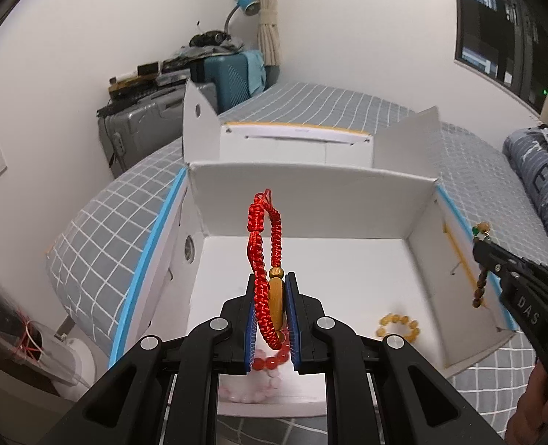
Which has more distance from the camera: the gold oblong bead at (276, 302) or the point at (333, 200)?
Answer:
The point at (333, 200).
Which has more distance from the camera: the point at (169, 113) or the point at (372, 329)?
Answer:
The point at (169, 113).
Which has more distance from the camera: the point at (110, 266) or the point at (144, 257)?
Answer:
The point at (110, 266).
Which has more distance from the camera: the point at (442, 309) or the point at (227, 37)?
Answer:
The point at (227, 37).
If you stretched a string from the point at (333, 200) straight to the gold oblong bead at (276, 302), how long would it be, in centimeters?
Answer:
20.3 centimeters.
